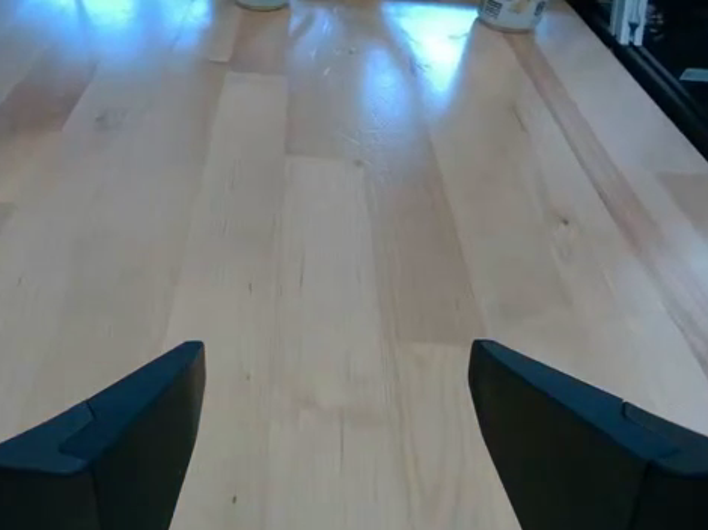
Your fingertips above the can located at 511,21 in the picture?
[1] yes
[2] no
2
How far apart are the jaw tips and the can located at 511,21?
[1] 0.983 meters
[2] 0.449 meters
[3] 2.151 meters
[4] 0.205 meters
2
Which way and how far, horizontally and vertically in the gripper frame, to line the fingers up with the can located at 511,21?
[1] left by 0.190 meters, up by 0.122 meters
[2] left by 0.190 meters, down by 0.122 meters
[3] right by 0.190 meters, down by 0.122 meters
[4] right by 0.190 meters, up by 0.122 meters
4
